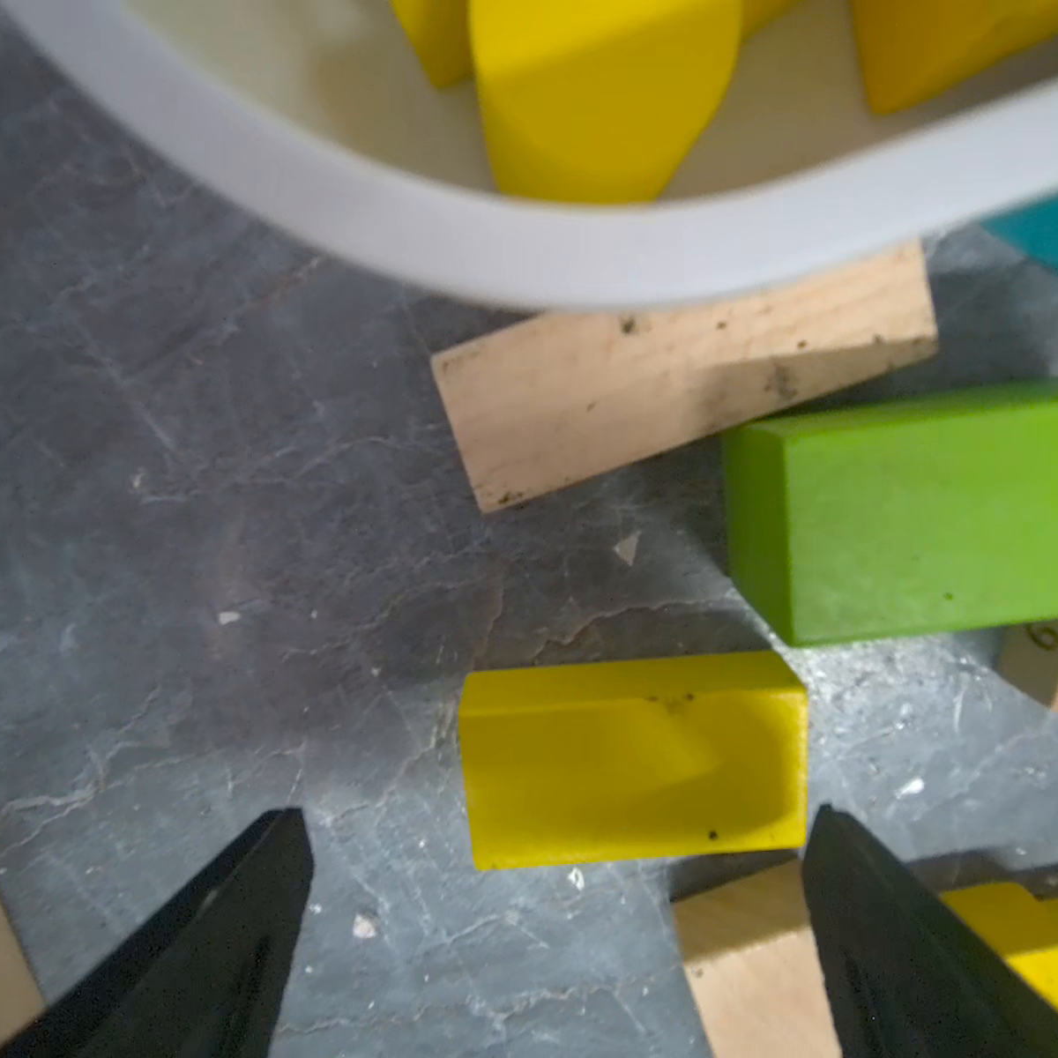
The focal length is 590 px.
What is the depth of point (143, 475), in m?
0.104
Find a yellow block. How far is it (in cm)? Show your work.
Pixel: (622, 758)
Edge pixels: (464, 772), (806, 747)
Size in pixels = √((806 − 464)² + (772 − 747)²) = 343 px
True size ≈ 5.7 cm
Depth = focal length × true size / size in pixels = 590 × 5.7 / 343 = 9.8 cm
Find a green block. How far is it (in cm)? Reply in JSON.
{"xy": [1028, 501], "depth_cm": 7.9}
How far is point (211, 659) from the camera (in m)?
0.111
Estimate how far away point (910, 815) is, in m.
0.118
